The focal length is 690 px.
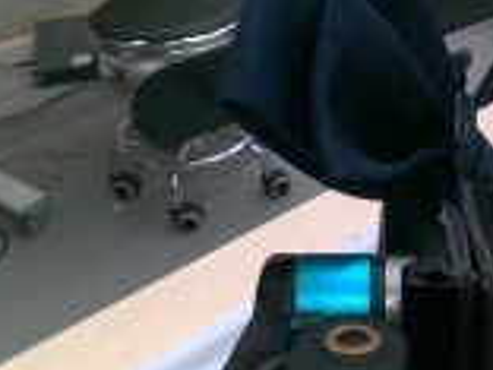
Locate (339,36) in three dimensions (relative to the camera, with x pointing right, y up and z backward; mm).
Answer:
(15, 23, -107)

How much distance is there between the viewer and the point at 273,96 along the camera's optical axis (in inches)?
4.15

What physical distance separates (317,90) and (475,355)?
0.048m

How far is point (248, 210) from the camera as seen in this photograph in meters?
1.559

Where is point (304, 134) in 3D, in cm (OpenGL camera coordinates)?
(1.0, 0.8, -11.1)

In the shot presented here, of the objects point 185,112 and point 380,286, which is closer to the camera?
point 380,286

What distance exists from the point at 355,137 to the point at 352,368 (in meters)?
0.056

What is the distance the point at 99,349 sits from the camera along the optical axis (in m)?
0.401

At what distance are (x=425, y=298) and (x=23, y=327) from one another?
4.475 ft

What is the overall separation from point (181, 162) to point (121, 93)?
47.9 cm

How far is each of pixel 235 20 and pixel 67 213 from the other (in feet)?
1.967

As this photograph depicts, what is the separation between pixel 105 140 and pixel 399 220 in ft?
5.980

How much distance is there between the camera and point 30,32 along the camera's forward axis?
2.539m

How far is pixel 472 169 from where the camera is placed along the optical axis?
10.8 centimetres

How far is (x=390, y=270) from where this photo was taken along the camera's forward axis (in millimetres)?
85

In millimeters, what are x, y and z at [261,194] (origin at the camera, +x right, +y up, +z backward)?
(40, -22, -1605)

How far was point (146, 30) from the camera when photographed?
133.9cm

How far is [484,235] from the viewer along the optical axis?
87 millimetres

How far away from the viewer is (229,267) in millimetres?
442
